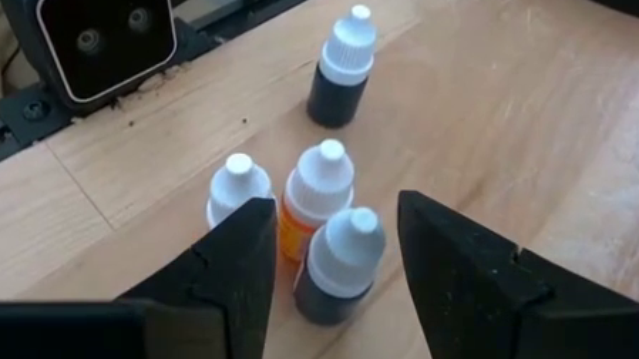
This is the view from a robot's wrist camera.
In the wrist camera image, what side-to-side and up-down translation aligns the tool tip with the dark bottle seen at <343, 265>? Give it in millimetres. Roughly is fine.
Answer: right: 1mm, then down: 10mm
